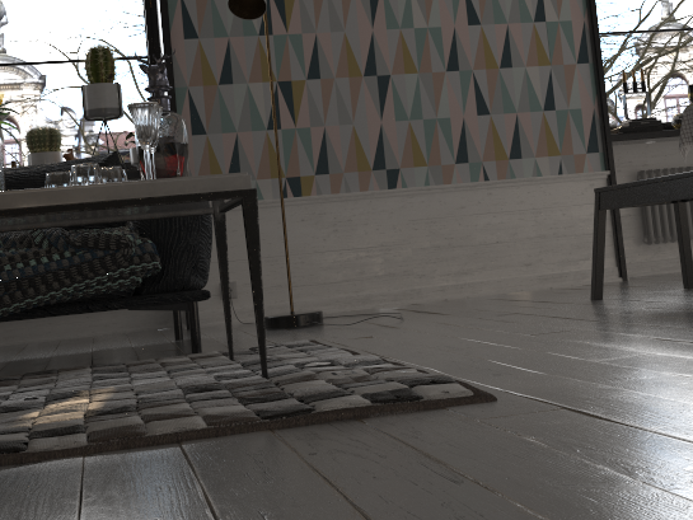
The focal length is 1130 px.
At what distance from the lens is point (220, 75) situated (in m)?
5.62

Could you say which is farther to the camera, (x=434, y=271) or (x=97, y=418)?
(x=434, y=271)

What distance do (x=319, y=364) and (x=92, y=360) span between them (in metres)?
1.67

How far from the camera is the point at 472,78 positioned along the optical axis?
5.90 metres

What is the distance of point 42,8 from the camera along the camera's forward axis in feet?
116

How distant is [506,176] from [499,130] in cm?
25

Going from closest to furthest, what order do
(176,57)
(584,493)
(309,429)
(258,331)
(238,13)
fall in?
(584,493), (309,429), (258,331), (238,13), (176,57)

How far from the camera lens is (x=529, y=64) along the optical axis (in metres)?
5.97

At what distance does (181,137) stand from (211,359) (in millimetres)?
695

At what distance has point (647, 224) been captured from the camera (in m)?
6.31

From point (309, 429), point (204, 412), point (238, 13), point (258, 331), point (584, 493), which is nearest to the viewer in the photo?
point (584, 493)

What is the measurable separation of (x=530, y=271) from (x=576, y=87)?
1.04 metres

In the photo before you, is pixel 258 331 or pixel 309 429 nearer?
pixel 309 429

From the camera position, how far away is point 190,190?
265cm

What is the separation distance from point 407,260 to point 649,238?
1.49m

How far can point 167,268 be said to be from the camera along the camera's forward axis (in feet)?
12.8

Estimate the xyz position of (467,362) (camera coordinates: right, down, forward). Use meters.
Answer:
(0.29, 0.25, 2.74)

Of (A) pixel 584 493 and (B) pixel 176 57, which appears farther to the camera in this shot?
(B) pixel 176 57

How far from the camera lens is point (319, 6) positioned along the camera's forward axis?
5.73 metres

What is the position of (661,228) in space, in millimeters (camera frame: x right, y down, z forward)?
(1792, -181, 6363)

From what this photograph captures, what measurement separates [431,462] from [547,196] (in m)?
4.56

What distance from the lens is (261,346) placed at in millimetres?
2678

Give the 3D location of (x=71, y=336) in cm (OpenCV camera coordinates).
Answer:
(-137, 38, 570)
